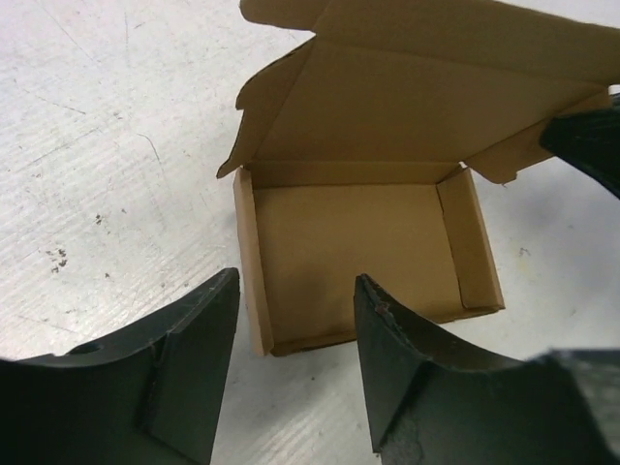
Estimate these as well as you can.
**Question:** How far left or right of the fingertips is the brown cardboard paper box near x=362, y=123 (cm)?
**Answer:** I'd say 2.6 cm right.

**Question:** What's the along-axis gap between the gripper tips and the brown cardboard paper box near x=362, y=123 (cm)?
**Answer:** Something like 4.9 cm.

